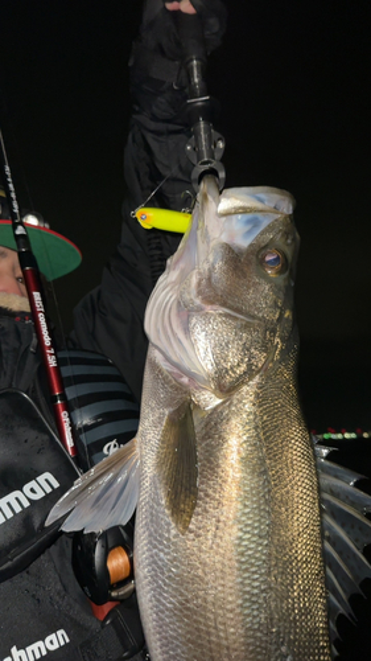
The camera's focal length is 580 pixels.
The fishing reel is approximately 2.5 inches in width.
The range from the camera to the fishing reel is 24.0 inches.
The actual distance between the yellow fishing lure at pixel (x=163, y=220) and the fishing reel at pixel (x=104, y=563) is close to 16.2 inches.
